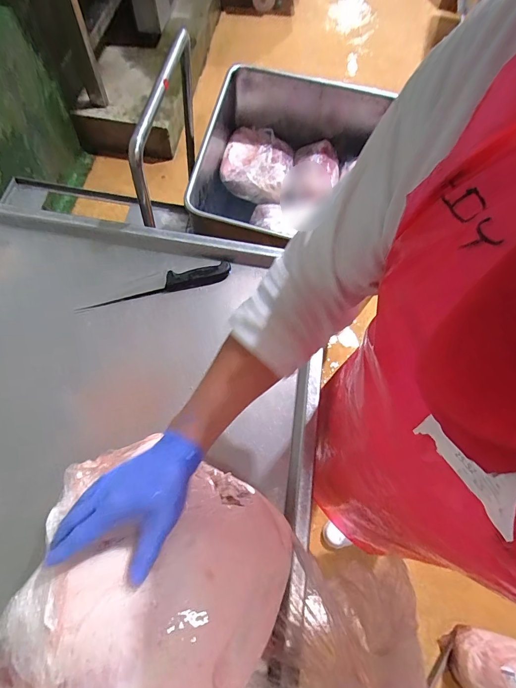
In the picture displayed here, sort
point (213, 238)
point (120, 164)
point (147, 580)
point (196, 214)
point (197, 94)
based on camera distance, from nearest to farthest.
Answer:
point (147, 580), point (213, 238), point (196, 214), point (120, 164), point (197, 94)

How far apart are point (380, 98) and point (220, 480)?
1296 millimetres

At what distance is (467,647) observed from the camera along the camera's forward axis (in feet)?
3.605

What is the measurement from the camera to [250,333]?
0.396 metres

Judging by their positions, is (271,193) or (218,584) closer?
(218,584)

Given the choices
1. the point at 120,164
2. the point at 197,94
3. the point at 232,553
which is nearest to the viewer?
the point at 232,553

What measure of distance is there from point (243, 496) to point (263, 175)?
1.147 metres

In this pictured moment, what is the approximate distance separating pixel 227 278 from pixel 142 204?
251 millimetres

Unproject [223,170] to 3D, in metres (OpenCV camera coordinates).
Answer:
(-0.123, -0.621, 1.293)

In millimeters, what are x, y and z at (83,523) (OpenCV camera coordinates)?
(-184, 190, 381)

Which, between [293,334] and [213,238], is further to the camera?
[213,238]

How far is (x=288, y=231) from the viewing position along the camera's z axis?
1237 millimetres

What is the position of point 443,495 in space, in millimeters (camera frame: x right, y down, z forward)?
(142, 115, 275)

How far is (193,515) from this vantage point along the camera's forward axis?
0.439m

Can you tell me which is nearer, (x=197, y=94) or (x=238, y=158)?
(x=238, y=158)

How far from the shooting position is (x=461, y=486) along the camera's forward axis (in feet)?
0.830

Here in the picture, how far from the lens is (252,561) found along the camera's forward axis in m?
0.443

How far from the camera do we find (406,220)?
9.80 inches

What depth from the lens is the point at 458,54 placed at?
0.217m

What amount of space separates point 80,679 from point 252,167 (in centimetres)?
135.8

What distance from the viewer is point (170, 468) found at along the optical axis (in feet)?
1.287

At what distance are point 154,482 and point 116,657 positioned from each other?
6.58 inches

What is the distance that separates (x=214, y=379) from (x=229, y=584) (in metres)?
0.233
